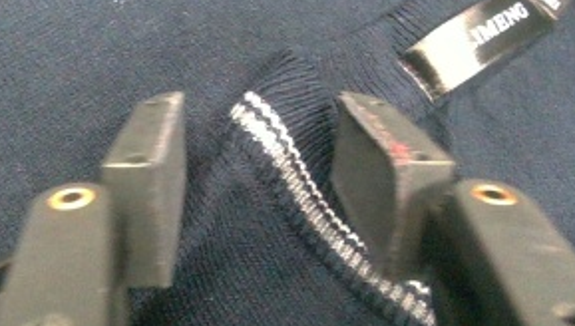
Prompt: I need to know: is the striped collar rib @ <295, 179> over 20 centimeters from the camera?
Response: No.

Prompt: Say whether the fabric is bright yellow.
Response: No, it is dark navy.

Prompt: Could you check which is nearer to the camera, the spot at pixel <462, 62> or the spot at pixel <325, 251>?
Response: The spot at pixel <325, 251>.

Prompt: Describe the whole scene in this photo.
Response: A dark navy knit garment fills the view, with a raised fold of ribbed fabric edged by white stripes between two worn grey gripper jaws. A shiny label with light lettering is at the upper right. The jaws are mounted on grey fingers with brass-coloured round fittings.

